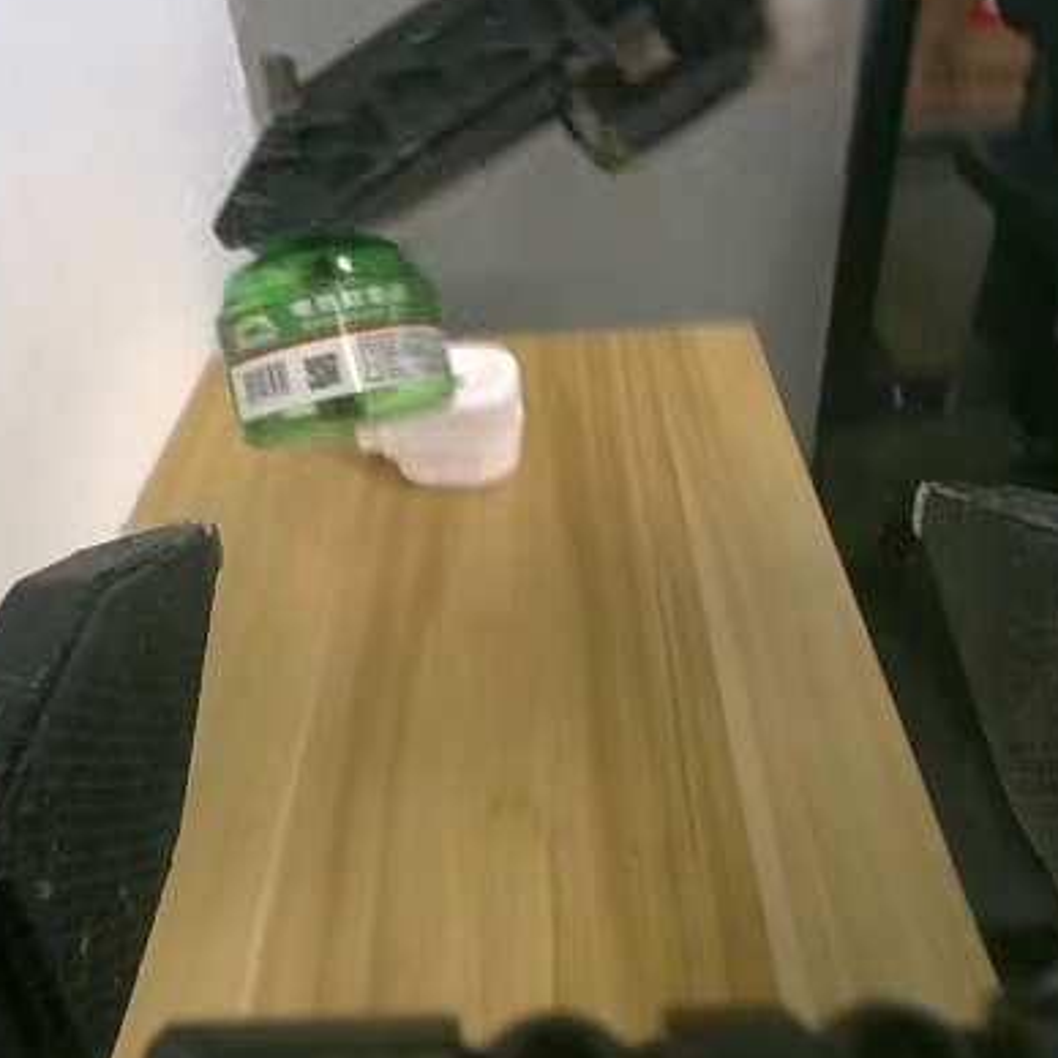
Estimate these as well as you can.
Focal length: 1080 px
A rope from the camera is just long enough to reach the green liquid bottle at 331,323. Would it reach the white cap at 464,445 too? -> no
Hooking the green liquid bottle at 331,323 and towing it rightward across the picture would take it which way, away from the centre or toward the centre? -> toward the centre
